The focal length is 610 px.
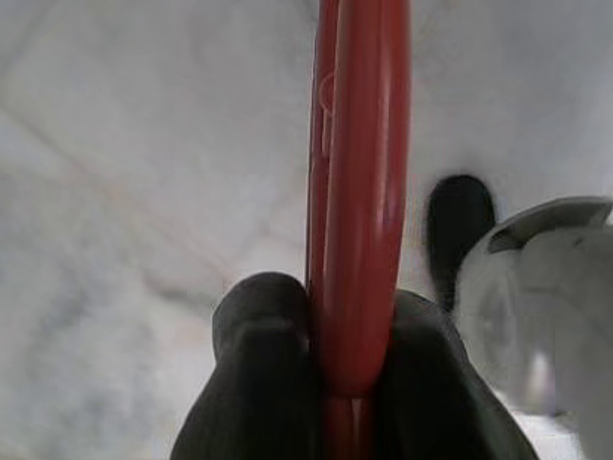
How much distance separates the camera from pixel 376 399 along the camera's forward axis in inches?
2.77

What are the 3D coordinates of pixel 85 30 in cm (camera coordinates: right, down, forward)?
(-23.3, -21.0, 62.9)

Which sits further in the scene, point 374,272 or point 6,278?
point 6,278

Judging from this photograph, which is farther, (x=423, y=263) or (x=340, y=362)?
(x=423, y=263)

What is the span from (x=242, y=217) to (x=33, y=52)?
0.285 m

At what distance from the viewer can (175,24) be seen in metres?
0.624

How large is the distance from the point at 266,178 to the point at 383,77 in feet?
1.914

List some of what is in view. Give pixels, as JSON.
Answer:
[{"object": "red hanger", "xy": [358, 156]}]

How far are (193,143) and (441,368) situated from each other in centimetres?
59.8

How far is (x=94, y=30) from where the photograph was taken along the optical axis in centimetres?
62.8

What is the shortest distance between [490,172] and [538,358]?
38.9 cm

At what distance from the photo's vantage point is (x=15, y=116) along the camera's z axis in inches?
25.30

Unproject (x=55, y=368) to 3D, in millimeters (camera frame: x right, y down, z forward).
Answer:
(-291, 162, 682)

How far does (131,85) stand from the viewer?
63.4 cm

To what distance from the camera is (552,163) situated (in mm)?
630

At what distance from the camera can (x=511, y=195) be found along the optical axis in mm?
635

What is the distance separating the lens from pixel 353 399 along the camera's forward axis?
7.0 cm
